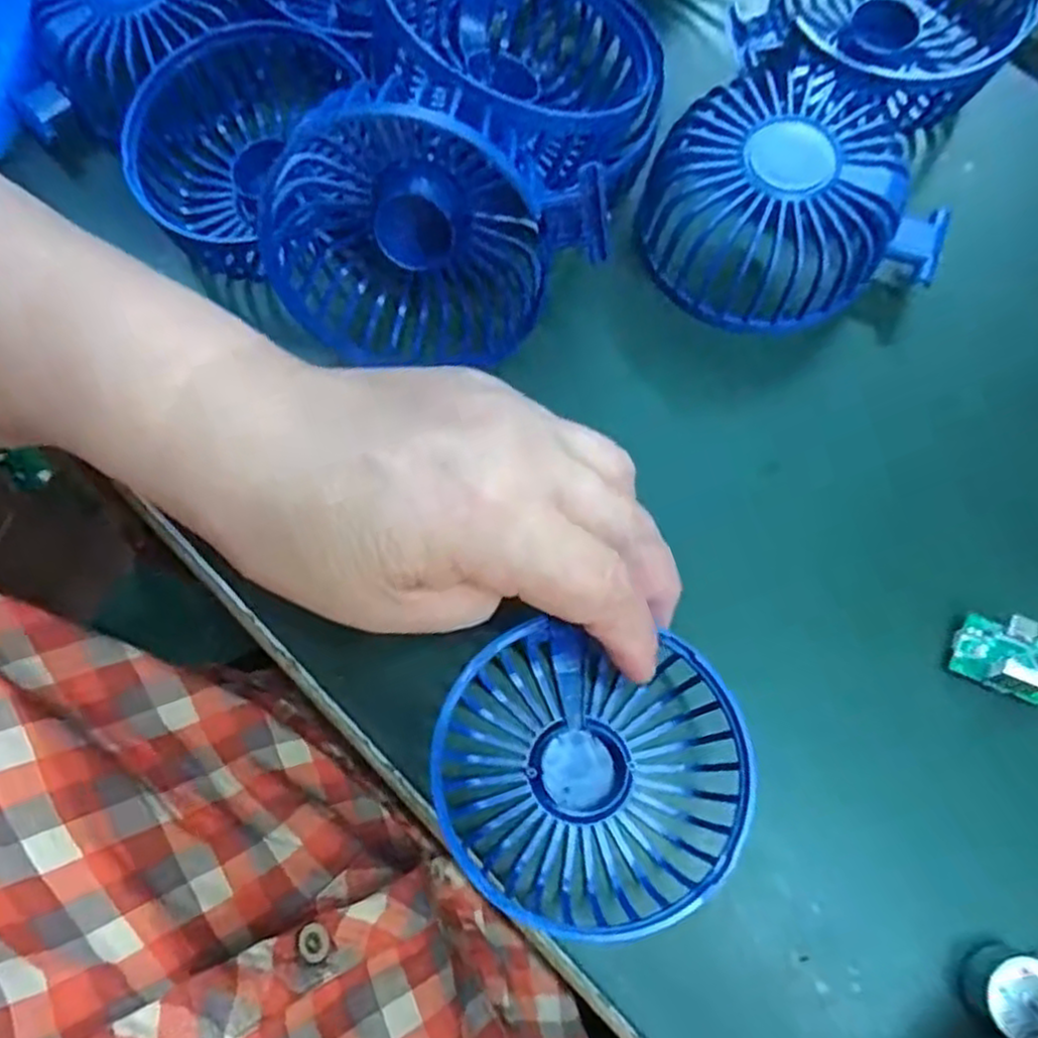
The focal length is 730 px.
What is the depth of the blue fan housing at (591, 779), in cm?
22.0
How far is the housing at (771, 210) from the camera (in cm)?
26.0
